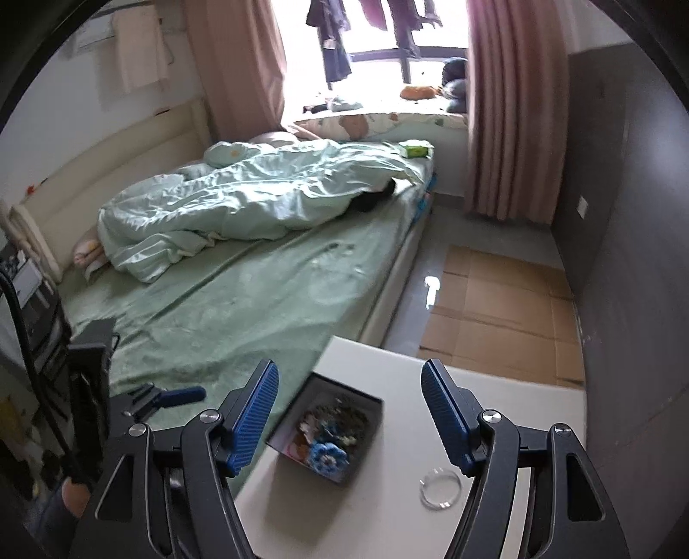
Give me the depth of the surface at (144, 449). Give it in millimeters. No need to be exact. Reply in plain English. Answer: The camera sees the surface at (144, 449) at a depth of 53 millimeters.
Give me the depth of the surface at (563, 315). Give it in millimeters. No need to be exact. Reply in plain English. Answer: The camera sees the surface at (563, 315) at a depth of 862 millimeters.
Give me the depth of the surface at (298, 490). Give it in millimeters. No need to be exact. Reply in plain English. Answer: The camera sees the surface at (298, 490) at a depth of 263 millimeters.
